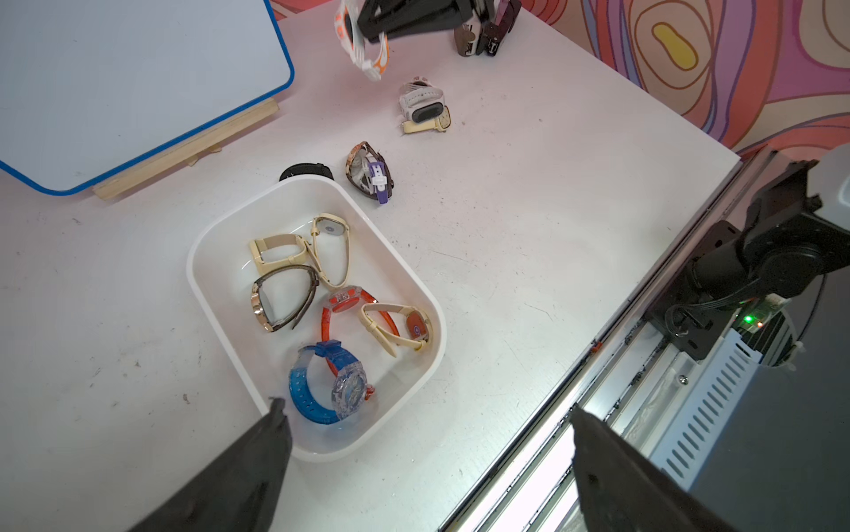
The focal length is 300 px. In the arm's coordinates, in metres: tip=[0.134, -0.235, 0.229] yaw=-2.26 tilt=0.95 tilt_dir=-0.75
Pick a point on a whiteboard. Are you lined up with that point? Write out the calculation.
Whiteboard: pixel (115, 83)
Going straight down, the gripper lands at: (409, 427)
Offset right in the image: about -0.304 m
Offset up in the image: about 0.285 m
Image right, in the arm's axes = (cos(yaw), sin(yaw)) = (cos(-2.26), sin(-2.26)) = (-0.636, -0.772)
Image up, in the arm's axes = (-sin(yaw), cos(yaw)) = (0.772, -0.636)
Move = offset right * image right + offset up * image up = -0.304 * (-0.636, -0.772) + 0.285 * (0.772, -0.636) = (0.413, 0.053) m
Target = tip + move = (0.134, -0.235) + (0.413, 0.053) = (0.547, -0.182) m
Distance to move = sqrt(0.413^2 + 0.053^2) = 0.416 m
Lined up (within 0.02 m)? 0.416 >= 0.02, so no
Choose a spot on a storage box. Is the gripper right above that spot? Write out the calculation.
Storage box: pixel (220, 263)
Going straight down, the gripper lands at: (409, 427)
Offset right in the image: about -0.199 m
Offset up in the image: about 0.141 m
Image right, in the arm's axes = (cos(yaw), sin(yaw)) = (cos(-2.26), sin(-2.26)) = (-0.636, -0.772)
Image up, in the arm's axes = (-sin(yaw), cos(yaw)) = (0.772, -0.636)
Move = offset right * image right + offset up * image up = -0.199 * (-0.636, -0.772) + 0.141 * (0.772, -0.636) = (0.235, 0.064) m
Target = tip + move = (0.134, -0.235) + (0.235, 0.064) = (0.369, -0.171) m
Distance to move = sqrt(0.235^2 + 0.064^2) = 0.244 m
Lined up (within 0.02 m)? 0.244 >= 0.02, so no
